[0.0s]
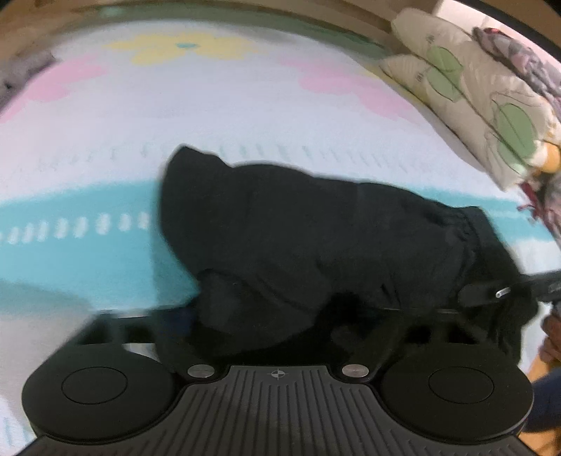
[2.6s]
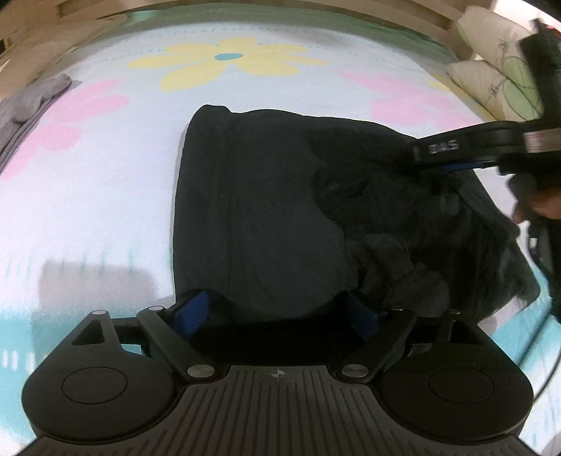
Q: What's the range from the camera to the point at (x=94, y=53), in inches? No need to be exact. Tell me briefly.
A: 16in or so.
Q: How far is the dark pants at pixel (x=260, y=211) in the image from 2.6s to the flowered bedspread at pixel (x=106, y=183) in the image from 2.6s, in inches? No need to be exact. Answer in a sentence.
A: They're about 6in apart.
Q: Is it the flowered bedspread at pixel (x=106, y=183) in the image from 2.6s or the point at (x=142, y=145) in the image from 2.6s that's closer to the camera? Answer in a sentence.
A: The closer one is the flowered bedspread at pixel (x=106, y=183) in the image from 2.6s.
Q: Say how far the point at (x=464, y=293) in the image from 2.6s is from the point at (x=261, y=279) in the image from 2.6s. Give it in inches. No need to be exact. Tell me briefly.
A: Estimated: 6in.
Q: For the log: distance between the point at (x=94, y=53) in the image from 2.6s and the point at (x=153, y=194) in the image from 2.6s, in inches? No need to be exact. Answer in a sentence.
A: It's about 23in.
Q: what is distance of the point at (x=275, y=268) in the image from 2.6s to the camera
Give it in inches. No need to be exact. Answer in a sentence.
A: Its depth is about 6in.
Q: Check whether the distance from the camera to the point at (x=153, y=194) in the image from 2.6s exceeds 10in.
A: No.
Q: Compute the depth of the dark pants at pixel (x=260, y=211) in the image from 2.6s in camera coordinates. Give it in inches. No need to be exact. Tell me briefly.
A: Close to 7in.
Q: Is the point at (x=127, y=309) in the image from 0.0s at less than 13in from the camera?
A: Yes.
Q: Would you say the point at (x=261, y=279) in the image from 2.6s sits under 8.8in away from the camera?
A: Yes.
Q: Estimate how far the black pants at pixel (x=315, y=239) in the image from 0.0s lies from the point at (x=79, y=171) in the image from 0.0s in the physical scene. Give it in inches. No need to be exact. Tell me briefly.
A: Close to 8in.
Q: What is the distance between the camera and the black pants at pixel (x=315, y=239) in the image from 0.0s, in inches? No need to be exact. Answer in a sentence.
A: It's about 6in away.
